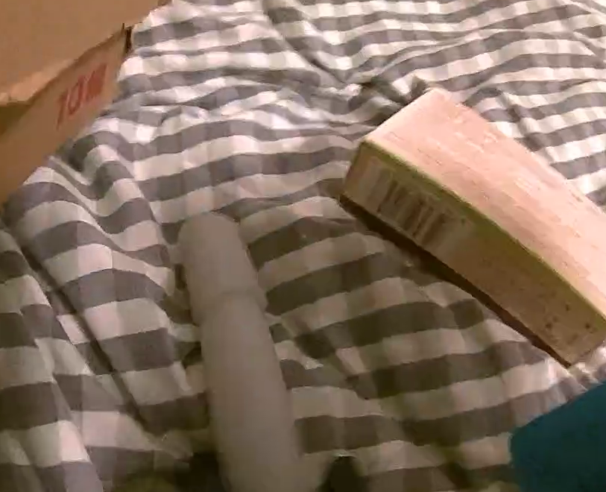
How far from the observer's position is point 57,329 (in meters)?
0.108

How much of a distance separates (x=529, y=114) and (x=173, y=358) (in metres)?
0.213

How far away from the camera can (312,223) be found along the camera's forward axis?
15.8 centimetres

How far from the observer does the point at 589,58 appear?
0.794ft

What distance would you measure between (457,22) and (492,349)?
0.210 m

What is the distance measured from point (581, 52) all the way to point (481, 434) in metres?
0.255

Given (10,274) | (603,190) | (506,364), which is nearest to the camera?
(10,274)

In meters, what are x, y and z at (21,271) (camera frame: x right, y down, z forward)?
(-0.077, 0.003, 0.111)

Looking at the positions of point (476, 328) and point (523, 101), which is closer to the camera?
point (476, 328)

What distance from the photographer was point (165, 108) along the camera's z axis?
0.187 m

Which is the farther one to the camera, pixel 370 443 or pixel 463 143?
pixel 463 143

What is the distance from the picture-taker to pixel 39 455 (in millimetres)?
80

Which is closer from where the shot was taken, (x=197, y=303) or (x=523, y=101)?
(x=197, y=303)

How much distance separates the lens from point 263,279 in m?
0.143

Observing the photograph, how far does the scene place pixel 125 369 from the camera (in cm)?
10.9

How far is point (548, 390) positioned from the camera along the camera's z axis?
0.443 feet

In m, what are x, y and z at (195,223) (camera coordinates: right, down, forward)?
(-0.034, -0.008, 0.144)

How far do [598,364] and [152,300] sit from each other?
0.545 ft

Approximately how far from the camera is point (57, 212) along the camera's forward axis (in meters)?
0.134

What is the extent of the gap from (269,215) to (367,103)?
98mm

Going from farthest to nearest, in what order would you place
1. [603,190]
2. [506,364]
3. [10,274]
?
[603,190]
[506,364]
[10,274]

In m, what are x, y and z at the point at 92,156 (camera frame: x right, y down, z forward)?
(-0.078, -0.037, 0.161)

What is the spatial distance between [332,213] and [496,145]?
74mm
